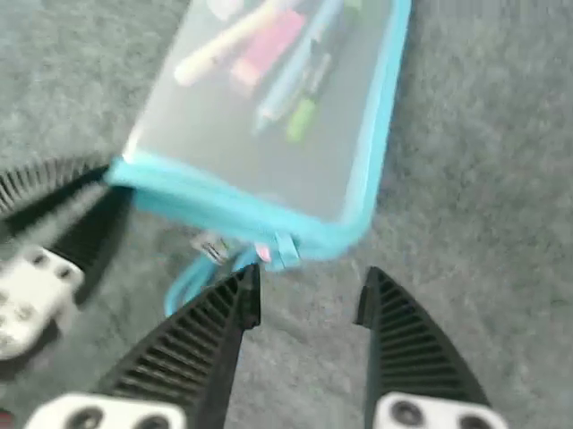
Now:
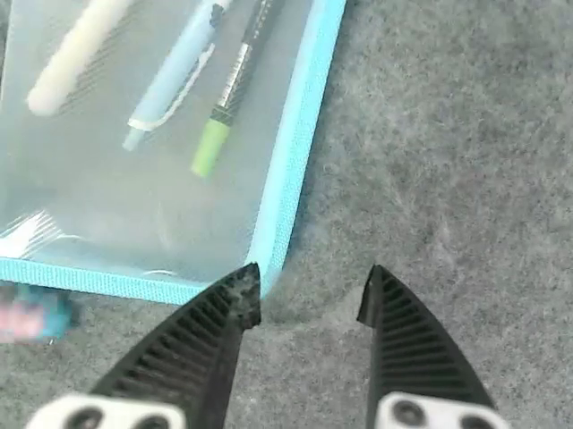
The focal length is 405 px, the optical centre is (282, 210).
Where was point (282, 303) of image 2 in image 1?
hidden
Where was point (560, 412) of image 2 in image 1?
out of view
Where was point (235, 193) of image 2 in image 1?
hidden
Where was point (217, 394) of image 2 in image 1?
on the gripper
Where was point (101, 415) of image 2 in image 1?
on the gripper
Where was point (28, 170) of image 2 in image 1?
hidden
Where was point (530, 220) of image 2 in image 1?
out of view
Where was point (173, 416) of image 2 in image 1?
on the gripper
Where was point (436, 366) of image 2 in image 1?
on the gripper
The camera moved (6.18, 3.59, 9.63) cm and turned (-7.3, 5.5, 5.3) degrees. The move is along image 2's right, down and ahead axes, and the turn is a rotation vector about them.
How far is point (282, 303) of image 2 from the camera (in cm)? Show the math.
In image 1: hidden, so can't triangulate
Depth ≈ 21.0 cm
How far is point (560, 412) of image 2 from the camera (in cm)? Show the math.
In image 1: out of view, so can't triangulate
Depth ≈ 24.0 cm
